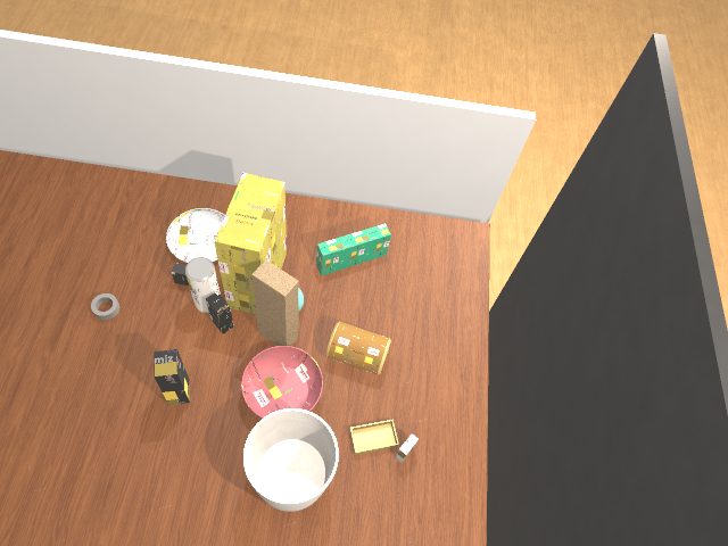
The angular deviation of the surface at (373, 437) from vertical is 90 degrees.
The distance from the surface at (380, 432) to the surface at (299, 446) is 5.9 inches.
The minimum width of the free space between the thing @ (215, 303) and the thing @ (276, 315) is 2.0 inches.
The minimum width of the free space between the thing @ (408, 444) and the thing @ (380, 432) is 0.3 inches.
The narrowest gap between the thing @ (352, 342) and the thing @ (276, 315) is 2.6 inches.
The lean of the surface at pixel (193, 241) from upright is 90 degrees.
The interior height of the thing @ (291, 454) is 5.1 inches.
